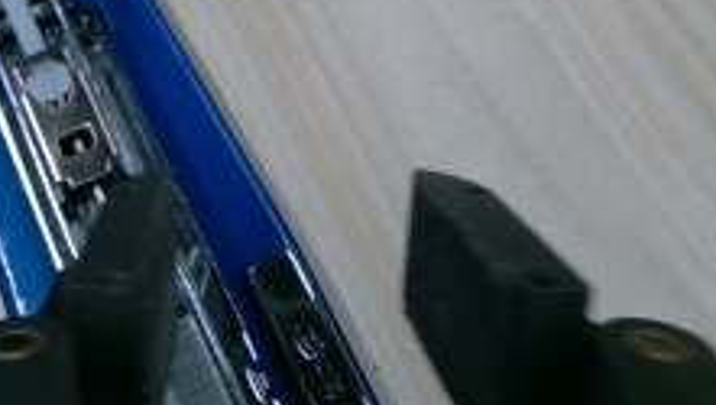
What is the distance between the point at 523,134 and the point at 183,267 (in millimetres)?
79

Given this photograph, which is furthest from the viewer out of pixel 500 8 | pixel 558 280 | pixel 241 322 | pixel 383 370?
pixel 500 8

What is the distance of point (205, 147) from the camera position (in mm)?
135

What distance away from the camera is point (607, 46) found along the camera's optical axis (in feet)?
0.536

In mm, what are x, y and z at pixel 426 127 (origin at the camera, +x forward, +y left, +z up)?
(154, -14, 16)

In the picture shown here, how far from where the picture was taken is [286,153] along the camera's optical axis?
14.9cm

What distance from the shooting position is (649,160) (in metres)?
0.158

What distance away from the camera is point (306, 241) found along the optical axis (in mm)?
145

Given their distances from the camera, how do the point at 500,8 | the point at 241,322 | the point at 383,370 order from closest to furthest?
1. the point at 241,322
2. the point at 383,370
3. the point at 500,8

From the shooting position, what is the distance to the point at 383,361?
14.1 cm

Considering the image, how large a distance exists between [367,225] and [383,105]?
2.7 cm

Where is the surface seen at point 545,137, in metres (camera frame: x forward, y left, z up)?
(0.157, -0.038, 0.014)

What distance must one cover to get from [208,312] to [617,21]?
0.111 metres

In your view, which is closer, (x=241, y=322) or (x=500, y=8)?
(x=241, y=322)

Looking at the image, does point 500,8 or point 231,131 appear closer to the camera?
point 231,131

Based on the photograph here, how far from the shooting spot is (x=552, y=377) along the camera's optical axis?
78 mm

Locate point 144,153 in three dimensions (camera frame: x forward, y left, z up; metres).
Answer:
(0.121, 0.038, 0.009)

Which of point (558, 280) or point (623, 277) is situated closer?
point (558, 280)

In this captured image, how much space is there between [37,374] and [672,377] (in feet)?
0.187

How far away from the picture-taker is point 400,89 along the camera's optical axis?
0.510ft

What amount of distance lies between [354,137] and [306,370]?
0.174 feet

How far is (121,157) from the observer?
0.117m

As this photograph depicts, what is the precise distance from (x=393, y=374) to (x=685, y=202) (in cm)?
7.0
